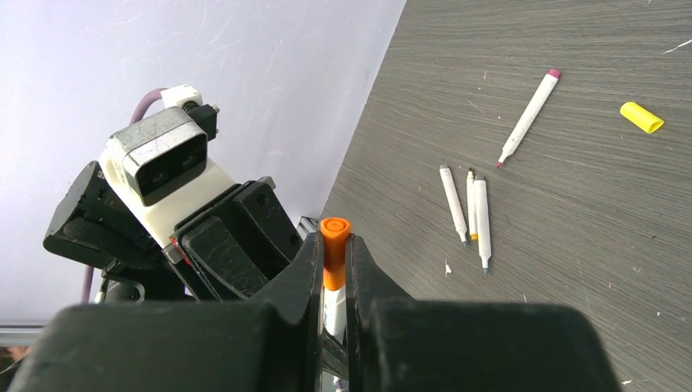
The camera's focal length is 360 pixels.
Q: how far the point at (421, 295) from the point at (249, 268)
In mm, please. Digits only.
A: 309
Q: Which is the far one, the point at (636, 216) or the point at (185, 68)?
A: point at (185, 68)
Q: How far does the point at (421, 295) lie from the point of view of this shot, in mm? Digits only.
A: 451
